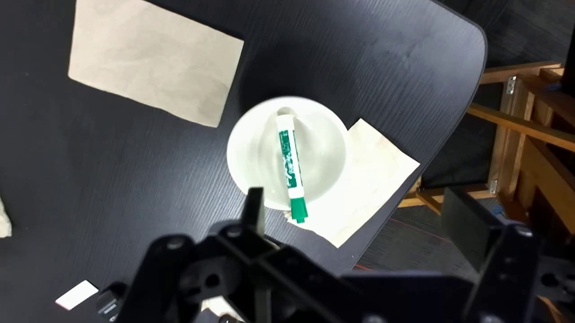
which one is more distant pixel (525,185) or pixel (55,180)

pixel (525,185)

Which is nearer to us in this shot, pixel (254,100) or pixel (201,289)?

pixel (201,289)

Locate the marker with one point. Don't guess: give 'skip' if it isn't shown.

(291,163)

Find the depth of the white bowl. I need it in cm. Digits only. Don't guess: give 'skip' if it isn't shown.

39.0

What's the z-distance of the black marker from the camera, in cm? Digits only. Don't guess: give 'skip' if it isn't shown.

skip

How far back from the lens is the brown sheet at pixel (382,170), in cm? Digits only. Don't guess: give 'skip' if it isn't shown.

42.1

